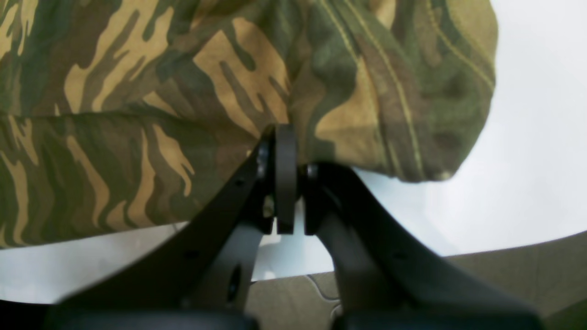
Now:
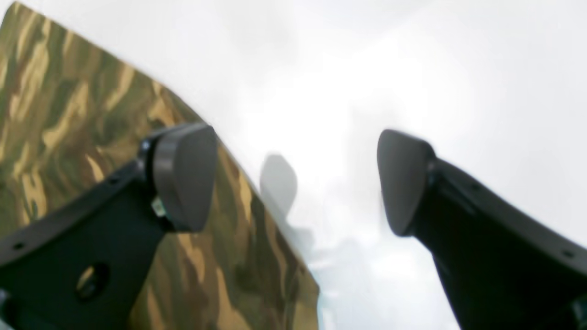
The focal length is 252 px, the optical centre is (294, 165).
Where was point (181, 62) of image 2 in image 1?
out of view
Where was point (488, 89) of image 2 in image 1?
out of view
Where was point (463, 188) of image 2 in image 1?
on the gripper
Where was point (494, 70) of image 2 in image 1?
out of view
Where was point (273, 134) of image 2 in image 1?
out of view
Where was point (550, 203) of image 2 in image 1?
out of view
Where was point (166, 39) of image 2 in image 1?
out of view
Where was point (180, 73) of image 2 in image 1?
out of view
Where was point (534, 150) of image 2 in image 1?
out of view
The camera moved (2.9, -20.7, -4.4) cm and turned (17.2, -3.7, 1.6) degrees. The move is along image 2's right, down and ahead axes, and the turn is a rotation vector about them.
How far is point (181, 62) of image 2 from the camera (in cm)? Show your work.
Same point in image 1: out of view, so can't triangulate
Estimated depth ≈ 18.8 cm
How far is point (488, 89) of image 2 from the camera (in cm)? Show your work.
Same point in image 1: out of view, so can't triangulate
Estimated depth ≈ 14.7 cm
